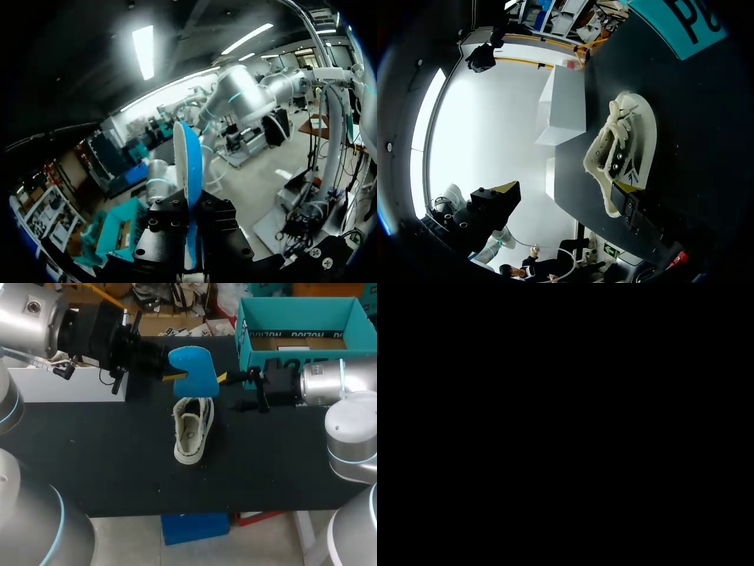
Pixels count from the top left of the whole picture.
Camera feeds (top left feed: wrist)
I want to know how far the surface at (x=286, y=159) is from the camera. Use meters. 1.511 meters
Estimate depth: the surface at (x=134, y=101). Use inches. 205.3 inches
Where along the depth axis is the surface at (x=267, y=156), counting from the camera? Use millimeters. 1801 millimeters
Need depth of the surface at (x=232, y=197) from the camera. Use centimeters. 144.3 centimeters
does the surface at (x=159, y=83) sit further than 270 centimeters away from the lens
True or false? true
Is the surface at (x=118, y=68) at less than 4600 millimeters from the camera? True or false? true
